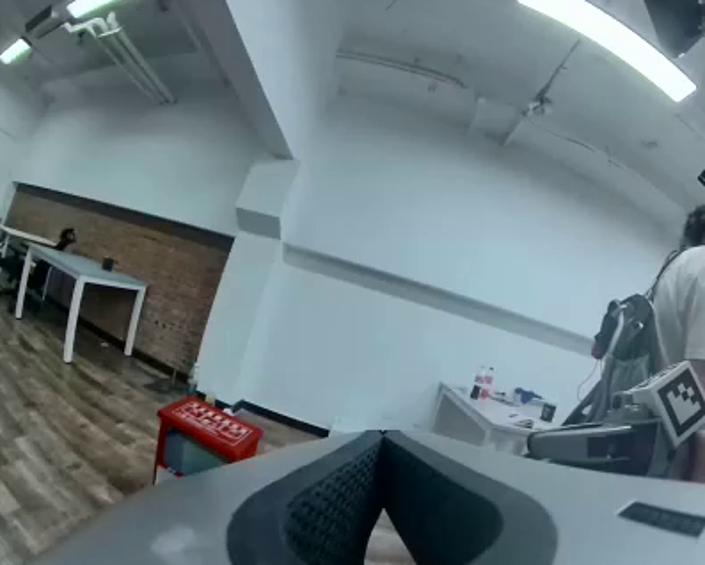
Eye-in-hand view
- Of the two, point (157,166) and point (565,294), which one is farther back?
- point (157,166)
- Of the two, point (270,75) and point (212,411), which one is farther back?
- point (270,75)
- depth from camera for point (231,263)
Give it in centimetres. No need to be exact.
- 220 cm
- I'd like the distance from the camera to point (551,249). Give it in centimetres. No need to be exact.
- 207 cm
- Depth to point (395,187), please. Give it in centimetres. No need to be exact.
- 224 cm
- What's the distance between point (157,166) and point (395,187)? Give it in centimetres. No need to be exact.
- 254 cm
